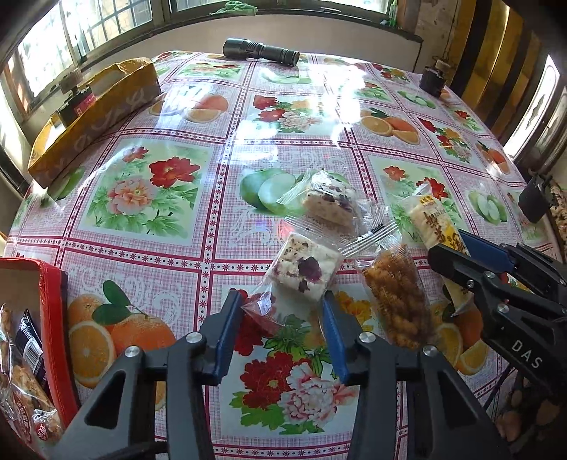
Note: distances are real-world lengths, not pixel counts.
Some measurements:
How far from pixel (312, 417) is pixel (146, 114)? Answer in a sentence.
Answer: A straight line from pixel (146, 114) to pixel (312, 417) would be 30.0 centimeters long.
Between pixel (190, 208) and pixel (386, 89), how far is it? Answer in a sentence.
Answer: The direct distance between pixel (386, 89) and pixel (190, 208) works out to 37.3 centimeters.
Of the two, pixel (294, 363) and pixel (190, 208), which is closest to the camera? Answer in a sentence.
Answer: Of pixel (294, 363) and pixel (190, 208), the lower depth value goes to pixel (294, 363).
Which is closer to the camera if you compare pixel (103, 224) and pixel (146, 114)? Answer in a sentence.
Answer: Of pixel (103, 224) and pixel (146, 114), the camera is closer to pixel (103, 224).
